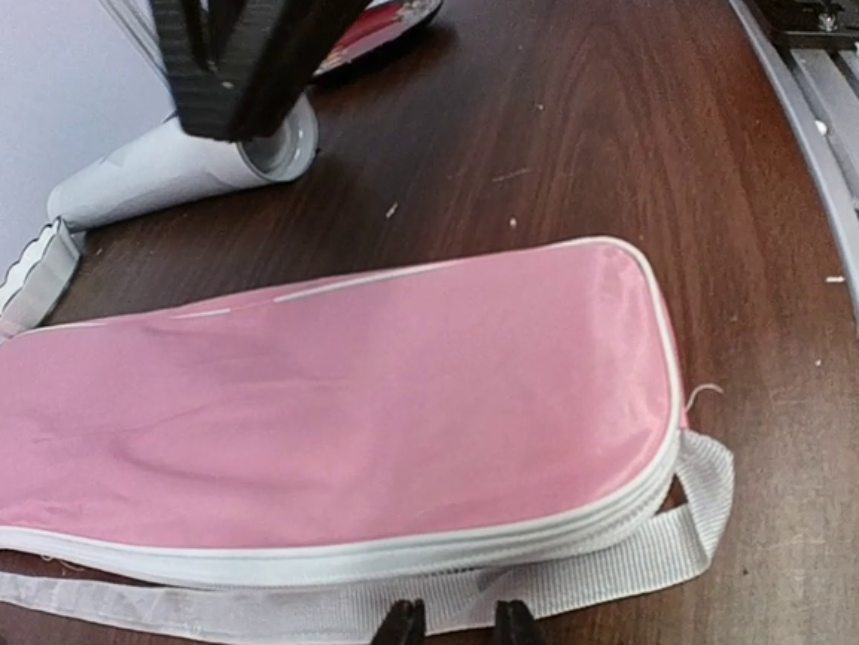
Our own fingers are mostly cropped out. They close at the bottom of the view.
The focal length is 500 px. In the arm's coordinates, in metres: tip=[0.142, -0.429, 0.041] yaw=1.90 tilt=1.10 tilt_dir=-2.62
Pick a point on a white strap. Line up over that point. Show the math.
White strap: at (670, 550)
Going straight down, the gripper lands at: (497, 634)
Offset right in the picture ≈ 0.046 m
Offset up in the picture ≈ 0.016 m
Picture right, in the arm's axes = (cos(yaw), sin(yaw)) = (cos(1.90), sin(1.90)) = (-0.323, 0.946)
Picture up, in the arm's axes = (-sin(yaw), cos(yaw)) = (-0.946, -0.323)
Move = offset right × picture right + offset up × picture up = 0.046 × (-0.323, 0.946) + 0.016 × (-0.946, -0.323) = (-0.030, 0.038) m
Goal = tip + move = (0.142, -0.429) + (-0.030, 0.038) = (0.112, -0.391) m
Length of the move = √((-0.030)² + 0.038²) = 0.048 m
Already lined up (within 0.02 m)? 0.048 ≥ 0.02, so no
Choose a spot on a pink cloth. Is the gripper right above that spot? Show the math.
Pink cloth: at (492, 389)
Going straight down, the gripper lands at: (497, 634)
Offset right in the picture ≈ 0.006 m
Offset up in the picture ≈ 0.062 m
Picture right, in the arm's axes = (cos(yaw), sin(yaw)) = (cos(1.90), sin(1.90)) = (-0.323, 0.946)
Picture up, in the arm's axes = (-sin(yaw), cos(yaw)) = (-0.946, -0.323)
Move = offset right × picture right + offset up × picture up = 0.006 × (-0.323, 0.946) + 0.062 × (-0.946, -0.323) = (-0.061, -0.014) m
Goal = tip + move = (0.142, -0.429) + (-0.061, -0.014) = (0.081, -0.443) m
Length of the move = √((-0.061)² + (-0.014)²) = 0.063 m
Lined up (within 0.02 m)? 0.063 ≥ 0.02, so no
